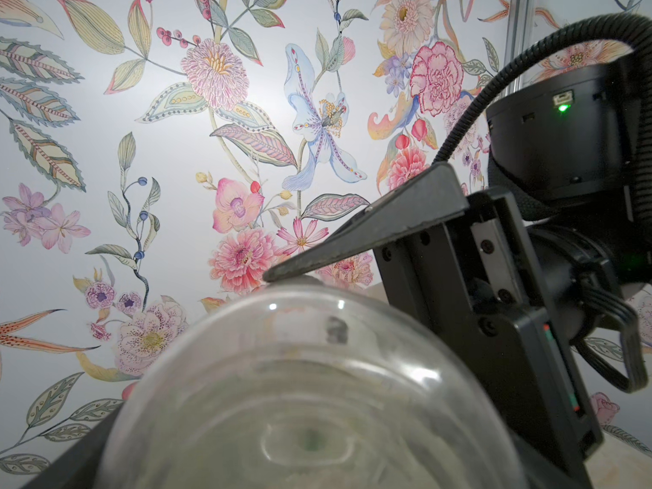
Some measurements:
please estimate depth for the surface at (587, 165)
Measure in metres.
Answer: around 0.140 m
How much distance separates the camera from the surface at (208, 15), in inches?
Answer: around 16.5 in
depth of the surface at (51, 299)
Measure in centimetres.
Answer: around 36.9 cm
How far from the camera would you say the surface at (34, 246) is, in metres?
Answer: around 0.351 m
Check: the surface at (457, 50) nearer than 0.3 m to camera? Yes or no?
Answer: no
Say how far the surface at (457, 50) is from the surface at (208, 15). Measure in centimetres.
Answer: around 56.4 cm
